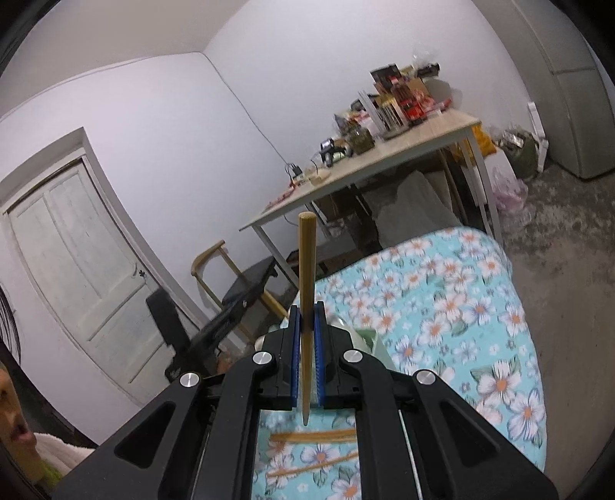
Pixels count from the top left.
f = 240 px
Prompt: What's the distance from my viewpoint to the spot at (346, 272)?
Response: Roughly 67.5 cm.

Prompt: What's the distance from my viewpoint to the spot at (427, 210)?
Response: Roughly 124.3 cm.

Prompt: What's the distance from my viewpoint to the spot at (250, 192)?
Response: Roughly 201.1 cm.

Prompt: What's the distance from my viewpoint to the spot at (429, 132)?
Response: Roughly 68.6 cm.

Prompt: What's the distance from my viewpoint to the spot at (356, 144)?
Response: Roughly 106.1 cm.

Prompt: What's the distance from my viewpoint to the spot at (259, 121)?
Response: Roughly 221.7 cm.

